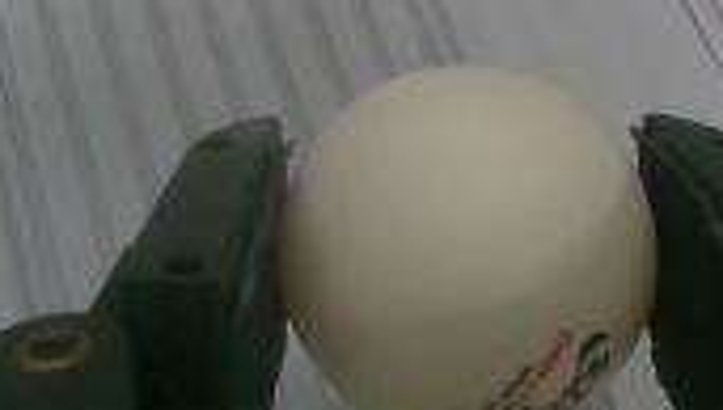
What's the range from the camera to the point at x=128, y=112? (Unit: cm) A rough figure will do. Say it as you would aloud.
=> eighteen centimetres
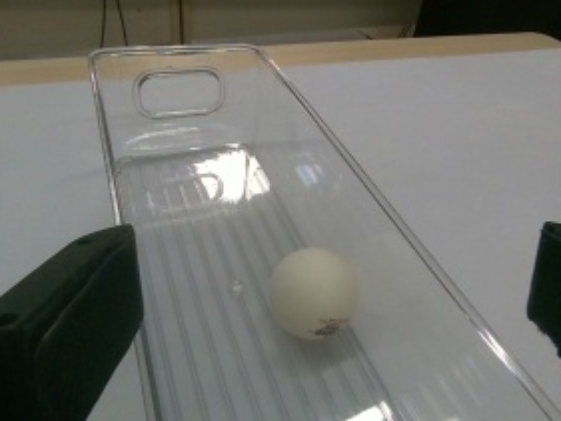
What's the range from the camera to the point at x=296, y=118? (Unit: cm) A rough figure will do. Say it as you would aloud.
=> twenty-three centimetres
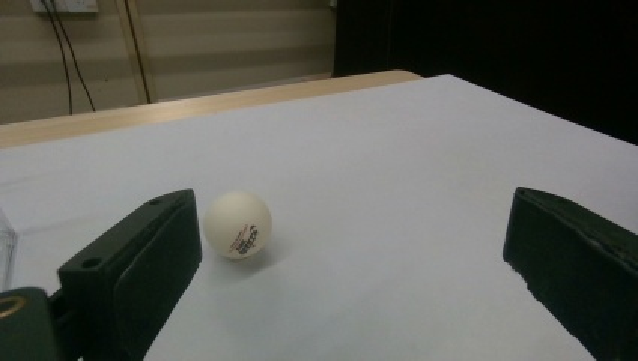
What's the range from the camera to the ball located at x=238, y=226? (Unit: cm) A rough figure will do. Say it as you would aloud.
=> eighteen centimetres
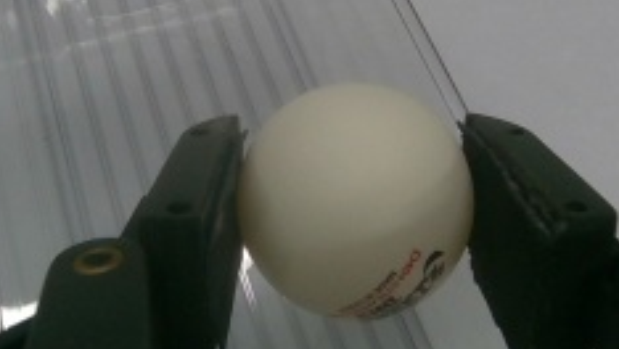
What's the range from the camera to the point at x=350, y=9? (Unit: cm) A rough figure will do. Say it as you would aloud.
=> twenty-two centimetres
